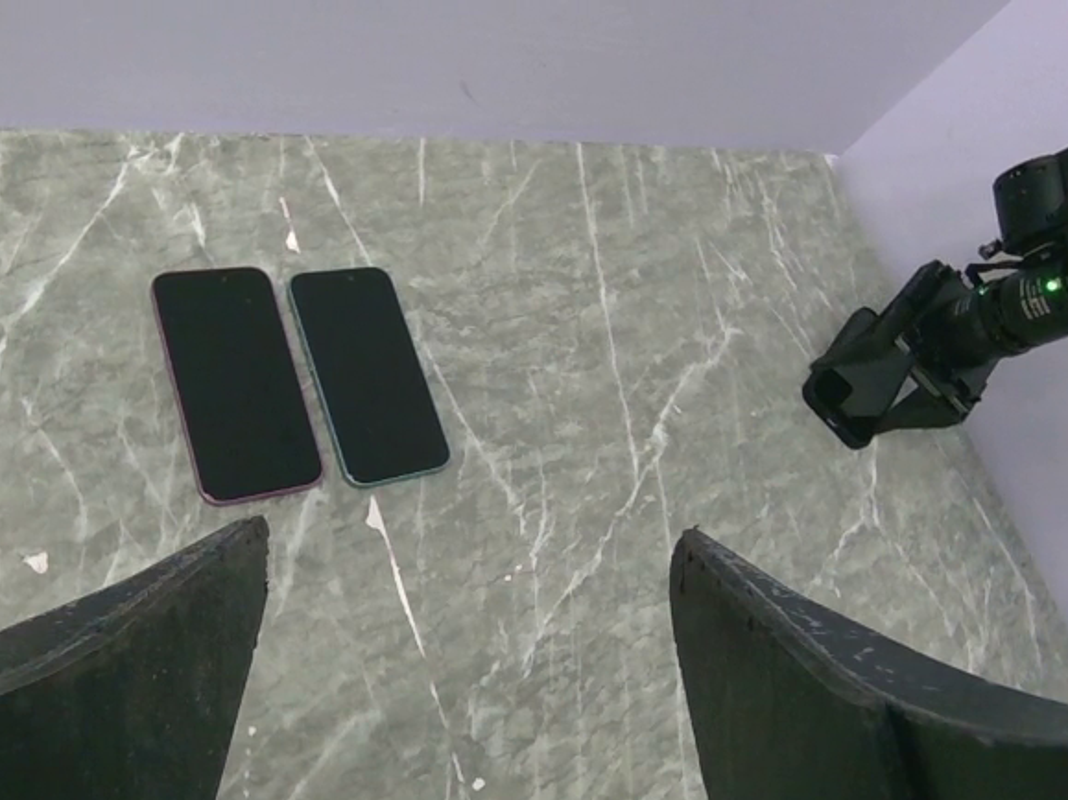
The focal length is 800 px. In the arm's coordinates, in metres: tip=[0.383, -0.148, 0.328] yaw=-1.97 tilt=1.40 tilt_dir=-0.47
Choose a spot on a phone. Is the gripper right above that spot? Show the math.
Phone: at (216, 308)
Spot straight below the gripper: (233, 747)
Gap right in the picture ≈ -0.054 m
Gap up in the picture ≈ 0.243 m
Picture right, in the arm's axes = (cos(yaw), sin(yaw)) = (cos(-1.97), sin(-1.97)) = (-0.389, -0.921)
Picture up, in the arm's axes = (-sin(yaw), cos(yaw)) = (0.921, -0.389)
Move = gap right × picture right + gap up × picture up = -0.054 × (-0.389, -0.921) + 0.243 × (0.921, -0.389) = (0.245, -0.045) m
New position = tip + move = (0.383, -0.148) + (0.245, -0.045) = (0.628, -0.193) m
Distance to move = √(0.245² + (-0.045)²) = 0.249 m
Lined up (within 0.02 m)? 0.249 ≥ 0.02, so no
